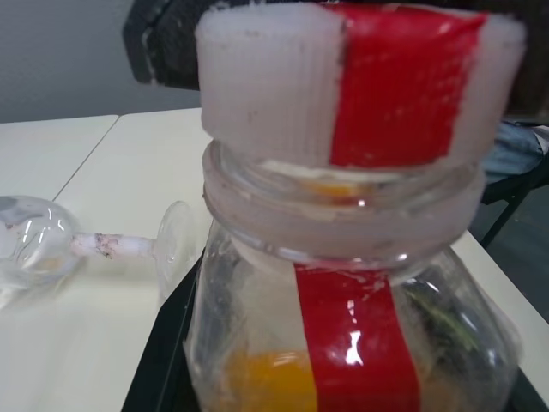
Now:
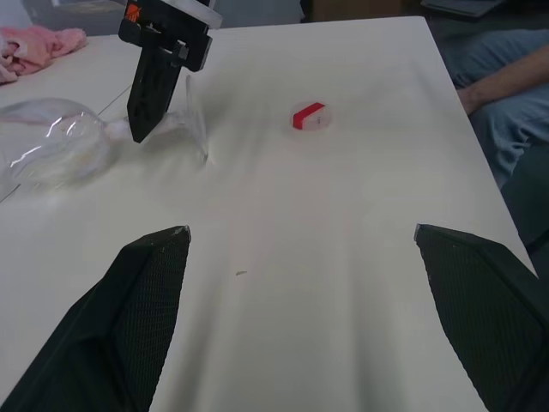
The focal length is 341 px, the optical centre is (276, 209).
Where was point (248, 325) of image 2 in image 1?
out of view
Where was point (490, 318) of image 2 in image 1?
on the gripper
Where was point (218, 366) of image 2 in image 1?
out of view
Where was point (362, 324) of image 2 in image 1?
out of view
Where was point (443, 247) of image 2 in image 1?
on the gripper
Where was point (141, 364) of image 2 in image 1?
on the gripper
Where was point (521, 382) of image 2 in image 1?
on the gripper
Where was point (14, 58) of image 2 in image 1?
out of view
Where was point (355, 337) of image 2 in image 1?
out of view
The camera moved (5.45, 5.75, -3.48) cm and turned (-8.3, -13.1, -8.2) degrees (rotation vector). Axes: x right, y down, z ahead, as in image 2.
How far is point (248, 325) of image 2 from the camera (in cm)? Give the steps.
Same point in image 1: out of view, so can't triangulate
Depth: about 17.9 cm
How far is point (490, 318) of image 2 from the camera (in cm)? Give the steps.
Same point in image 1: it moves with the camera, so can't triangulate
Depth: about 7.0 cm
